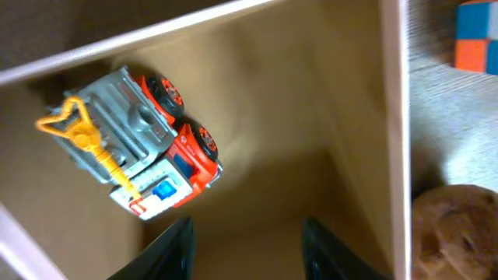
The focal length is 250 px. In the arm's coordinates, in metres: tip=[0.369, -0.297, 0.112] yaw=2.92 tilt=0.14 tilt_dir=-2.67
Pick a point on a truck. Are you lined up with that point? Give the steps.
Truck: at (127, 132)
Spot straight below the gripper: (233, 128)
Gap right in the picture ≈ -0.060 m
Gap up in the picture ≈ 0.020 m
Picture right, in the arm's axes = (cos(yaw), sin(yaw)) = (cos(2.92), sin(2.92)) = (-0.976, 0.220)
Picture up, in the arm's axes = (-sin(yaw), cos(yaw)) = (-0.220, -0.976)
Move = gap right * picture right + gap up * picture up = -0.060 * (-0.976, 0.220) + 0.020 * (-0.220, -0.976) = (0.054, -0.033) m
New position = tip + move = (0.369, -0.297) + (0.054, -0.033) = (0.423, -0.330) m
Distance to move = sqrt(0.054^2 + (-0.033)^2) = 0.063 m
Lined up (within 0.02 m)? 0.063 >= 0.02, so no
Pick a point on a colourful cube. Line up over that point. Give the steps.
Colourful cube: at (476, 51)
Spot straight below the gripper: (233, 128)
Gap right in the picture ≈ 0.181 m
Gap up in the picture ≈ 0.062 m
Picture right, in the arm's axes = (cos(yaw), sin(yaw)) = (cos(2.92), sin(2.92)) = (-0.976, 0.220)
Picture up, in the arm's axes = (-sin(yaw), cos(yaw)) = (-0.220, -0.976)
Move = gap right * picture right + gap up * picture up = 0.181 * (-0.976, 0.220) + 0.062 * (-0.220, -0.976) = (-0.190, -0.021) m
New position = tip + move = (0.369, -0.297) + (-0.190, -0.021) = (0.179, -0.318) m
Distance to move = sqrt((-0.190)^2 + (-0.021)^2) = 0.191 m
Lined up to begin with (within 0.02 m)? 0.191 >= 0.02, so no
